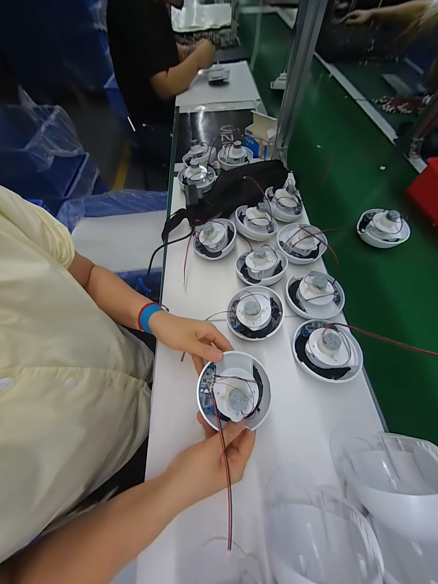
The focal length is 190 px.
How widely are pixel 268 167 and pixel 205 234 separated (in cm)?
28.4

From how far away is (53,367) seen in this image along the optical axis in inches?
7.84

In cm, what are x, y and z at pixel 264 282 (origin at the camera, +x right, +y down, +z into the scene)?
(9.1, -1.9, 38.3)

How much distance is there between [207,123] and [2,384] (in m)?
0.973

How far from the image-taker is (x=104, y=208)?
0.823 meters

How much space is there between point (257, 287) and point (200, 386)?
0.208 m

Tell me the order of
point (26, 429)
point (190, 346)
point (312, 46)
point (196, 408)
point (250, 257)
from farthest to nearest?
point (312, 46) → point (250, 257) → point (196, 408) → point (190, 346) → point (26, 429)

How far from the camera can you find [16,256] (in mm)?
180

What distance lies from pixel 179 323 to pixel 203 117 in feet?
2.904

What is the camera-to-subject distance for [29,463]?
16.3 centimetres

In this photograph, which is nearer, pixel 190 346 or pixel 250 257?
pixel 190 346

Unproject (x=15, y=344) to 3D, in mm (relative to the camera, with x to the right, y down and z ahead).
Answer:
(-190, 49, 179)

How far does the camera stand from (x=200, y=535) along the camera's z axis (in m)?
0.270

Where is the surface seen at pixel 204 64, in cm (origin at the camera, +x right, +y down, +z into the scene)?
(-7.1, -112.0, 94.3)

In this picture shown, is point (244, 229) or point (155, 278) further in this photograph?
point (155, 278)

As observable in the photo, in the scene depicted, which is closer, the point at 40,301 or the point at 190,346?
the point at 40,301

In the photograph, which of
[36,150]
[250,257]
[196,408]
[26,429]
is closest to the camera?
[26,429]

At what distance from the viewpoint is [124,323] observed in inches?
13.70

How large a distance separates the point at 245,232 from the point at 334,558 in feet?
1.650

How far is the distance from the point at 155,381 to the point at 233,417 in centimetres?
16.7

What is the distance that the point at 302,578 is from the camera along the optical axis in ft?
0.563

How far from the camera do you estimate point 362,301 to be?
0.471 m

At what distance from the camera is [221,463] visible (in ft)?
0.813
